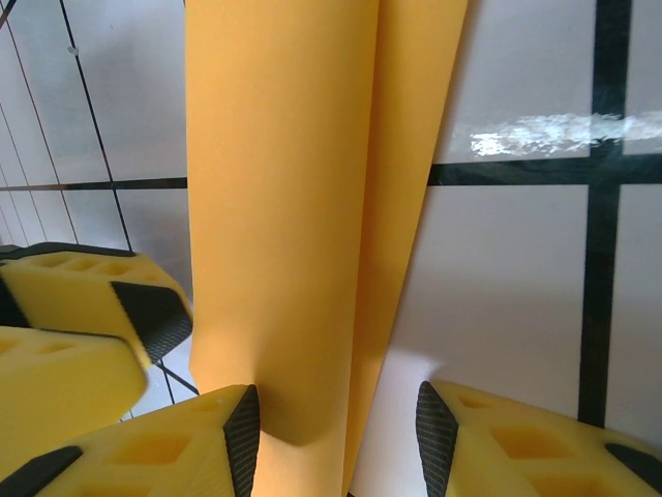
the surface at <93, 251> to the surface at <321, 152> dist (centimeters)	11
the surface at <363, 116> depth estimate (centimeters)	8
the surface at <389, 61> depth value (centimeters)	7
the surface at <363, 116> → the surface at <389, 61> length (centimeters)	1
